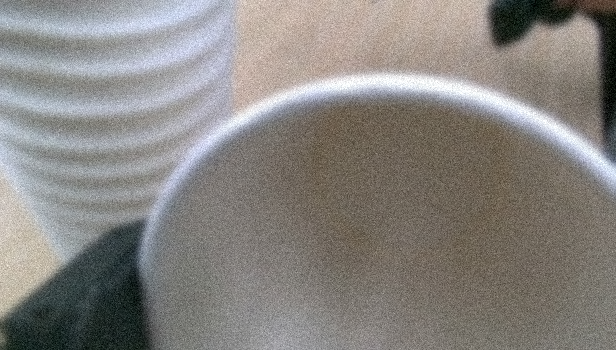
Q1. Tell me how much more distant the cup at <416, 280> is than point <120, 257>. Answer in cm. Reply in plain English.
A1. Something like 5.0 cm.

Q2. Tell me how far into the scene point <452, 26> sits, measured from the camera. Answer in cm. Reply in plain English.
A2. Close to 42.4 cm.

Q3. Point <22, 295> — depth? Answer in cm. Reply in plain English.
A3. The camera is 20.9 cm from point <22, 295>.

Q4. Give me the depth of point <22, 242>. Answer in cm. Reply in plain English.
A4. Its depth is about 22.8 cm.

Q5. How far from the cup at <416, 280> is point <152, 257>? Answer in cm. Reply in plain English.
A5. That's roughly 7.6 cm.

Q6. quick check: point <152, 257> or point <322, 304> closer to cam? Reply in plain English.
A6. I'd say point <152, 257>.

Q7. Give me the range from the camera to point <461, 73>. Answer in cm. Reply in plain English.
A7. 37.5 cm from the camera.

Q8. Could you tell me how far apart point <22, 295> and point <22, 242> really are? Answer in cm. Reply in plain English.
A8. My estimate is 3.0 cm.

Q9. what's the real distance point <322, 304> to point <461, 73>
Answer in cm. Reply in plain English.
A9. approx 31.0 cm

